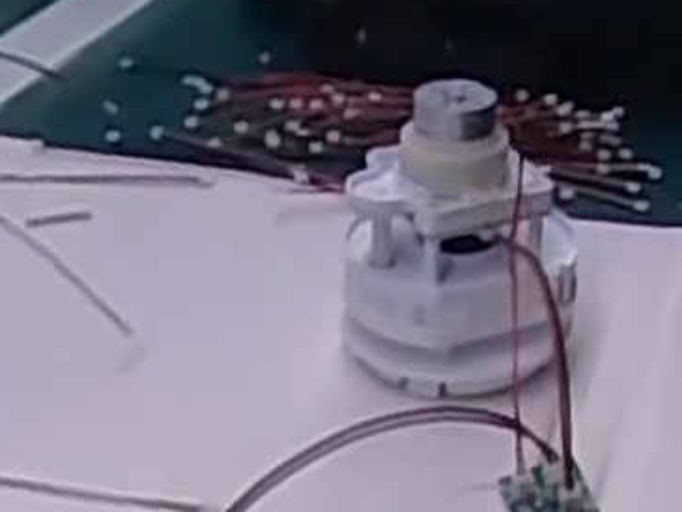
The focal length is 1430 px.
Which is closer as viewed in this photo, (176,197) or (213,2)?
(176,197)

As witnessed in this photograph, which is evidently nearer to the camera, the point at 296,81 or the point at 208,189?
the point at 208,189

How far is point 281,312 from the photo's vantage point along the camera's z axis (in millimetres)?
476

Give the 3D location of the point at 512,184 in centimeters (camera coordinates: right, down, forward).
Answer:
(5.1, -2.1, 42.0)

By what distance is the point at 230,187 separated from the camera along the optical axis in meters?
0.538

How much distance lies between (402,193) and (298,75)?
22.1cm

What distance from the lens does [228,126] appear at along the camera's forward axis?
0.581 meters

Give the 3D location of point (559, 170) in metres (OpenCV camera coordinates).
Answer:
(0.086, -0.033, 0.558)

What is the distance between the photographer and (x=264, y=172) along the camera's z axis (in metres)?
0.552

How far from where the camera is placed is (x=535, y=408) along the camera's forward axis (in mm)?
422

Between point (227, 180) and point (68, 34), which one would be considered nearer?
point (227, 180)

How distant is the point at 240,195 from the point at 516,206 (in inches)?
5.96

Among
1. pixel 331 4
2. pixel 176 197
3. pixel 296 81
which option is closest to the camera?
pixel 176 197

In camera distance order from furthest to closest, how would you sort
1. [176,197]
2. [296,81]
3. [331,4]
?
[331,4] > [296,81] > [176,197]

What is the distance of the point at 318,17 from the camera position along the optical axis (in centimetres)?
71.5

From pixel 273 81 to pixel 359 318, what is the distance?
21.9cm

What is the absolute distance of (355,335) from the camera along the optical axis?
0.425m

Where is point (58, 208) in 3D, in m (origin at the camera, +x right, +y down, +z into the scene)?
(-0.099, -0.017, 0.529)

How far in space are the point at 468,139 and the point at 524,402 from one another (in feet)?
0.264

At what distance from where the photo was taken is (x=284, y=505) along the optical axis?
1.202ft

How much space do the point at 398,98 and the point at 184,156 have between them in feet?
0.301

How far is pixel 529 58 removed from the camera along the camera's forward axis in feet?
2.061

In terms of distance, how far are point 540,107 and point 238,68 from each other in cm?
14.3
